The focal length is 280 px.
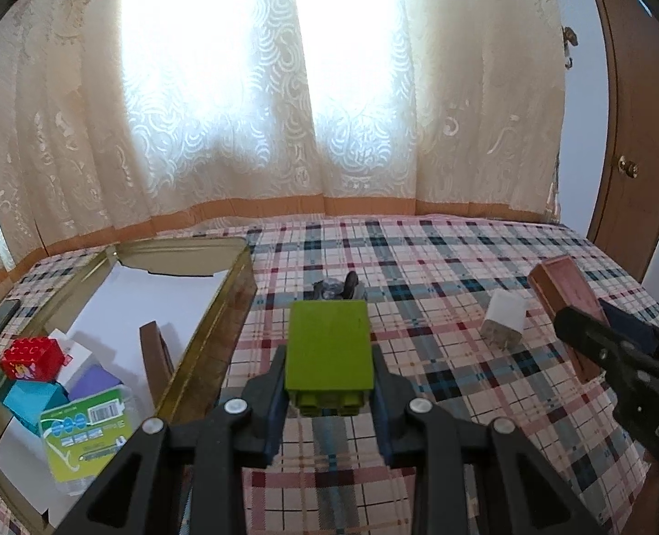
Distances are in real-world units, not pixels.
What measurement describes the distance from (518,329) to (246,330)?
0.227 meters

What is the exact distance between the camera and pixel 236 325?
20.8 cm

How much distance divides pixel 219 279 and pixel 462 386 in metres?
0.241

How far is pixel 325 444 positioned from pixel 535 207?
1.854ft

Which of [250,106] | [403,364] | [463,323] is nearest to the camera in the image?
[403,364]

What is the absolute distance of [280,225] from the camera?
405 mm

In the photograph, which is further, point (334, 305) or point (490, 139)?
point (490, 139)

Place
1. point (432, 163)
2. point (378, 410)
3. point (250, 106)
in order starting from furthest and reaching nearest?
point (432, 163) → point (250, 106) → point (378, 410)

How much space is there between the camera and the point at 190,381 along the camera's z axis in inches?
5.08

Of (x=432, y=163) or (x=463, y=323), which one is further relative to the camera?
(x=432, y=163)

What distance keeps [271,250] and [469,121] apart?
1.153ft

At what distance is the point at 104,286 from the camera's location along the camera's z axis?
0.805 feet

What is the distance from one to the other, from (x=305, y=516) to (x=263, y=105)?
0.410 meters

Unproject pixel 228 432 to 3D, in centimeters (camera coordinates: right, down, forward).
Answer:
(-2.8, 4.5, 6.3)

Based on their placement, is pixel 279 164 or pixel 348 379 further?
pixel 279 164

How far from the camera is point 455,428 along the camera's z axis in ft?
0.206

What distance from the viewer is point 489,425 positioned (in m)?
0.063

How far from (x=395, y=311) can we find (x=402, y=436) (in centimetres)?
17.8

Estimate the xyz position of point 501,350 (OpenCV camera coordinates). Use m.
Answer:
(0.142, 0.066, 0.193)

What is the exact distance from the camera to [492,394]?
0.159m

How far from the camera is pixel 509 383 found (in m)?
0.164

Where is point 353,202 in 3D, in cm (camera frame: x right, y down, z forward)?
(3.7, -10.0, 42.2)

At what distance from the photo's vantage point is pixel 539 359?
17.9 cm
